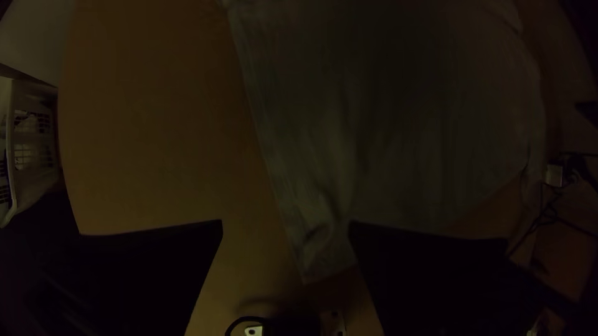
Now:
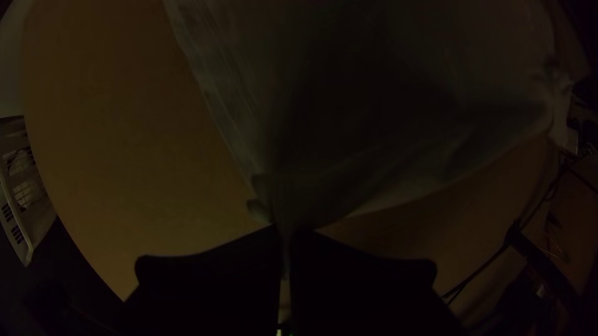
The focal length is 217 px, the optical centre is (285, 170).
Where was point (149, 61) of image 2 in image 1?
[207, 52]
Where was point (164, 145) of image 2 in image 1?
[202, 118]
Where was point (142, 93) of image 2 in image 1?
[195, 74]
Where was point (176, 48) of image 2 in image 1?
[232, 49]
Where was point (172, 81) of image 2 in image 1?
[224, 71]
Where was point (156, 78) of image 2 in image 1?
[210, 66]
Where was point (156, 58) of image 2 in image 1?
[213, 51]
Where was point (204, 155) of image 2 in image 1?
[235, 132]
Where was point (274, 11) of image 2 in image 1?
[309, 39]
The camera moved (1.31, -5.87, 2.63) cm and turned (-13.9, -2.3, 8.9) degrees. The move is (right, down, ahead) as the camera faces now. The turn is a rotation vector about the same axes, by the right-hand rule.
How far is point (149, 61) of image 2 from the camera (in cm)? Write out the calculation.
In image 1: (207, 52)
Lens distortion: too large to triangulate
Estimated depth ≈ 12.1 cm
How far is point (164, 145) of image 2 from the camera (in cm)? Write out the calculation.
In image 1: (202, 118)
Lens distortion: too large to triangulate
Estimated depth ≈ 14.1 cm
